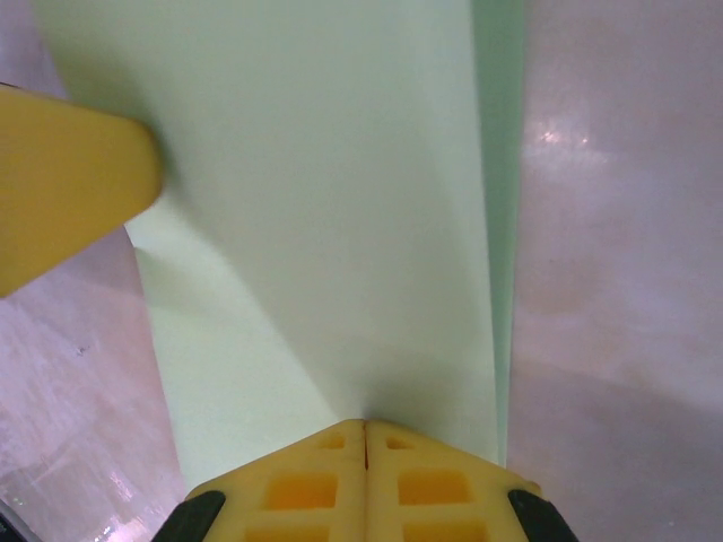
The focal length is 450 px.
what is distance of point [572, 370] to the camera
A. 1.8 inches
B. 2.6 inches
B
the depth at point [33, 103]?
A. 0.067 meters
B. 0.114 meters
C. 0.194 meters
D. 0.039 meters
A
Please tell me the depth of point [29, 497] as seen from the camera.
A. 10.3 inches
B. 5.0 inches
A
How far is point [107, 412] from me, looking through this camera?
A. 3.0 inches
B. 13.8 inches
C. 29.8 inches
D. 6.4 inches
D
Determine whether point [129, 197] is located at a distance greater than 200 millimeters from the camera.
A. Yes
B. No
B
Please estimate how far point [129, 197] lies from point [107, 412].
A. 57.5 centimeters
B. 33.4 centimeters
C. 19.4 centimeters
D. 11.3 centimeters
D
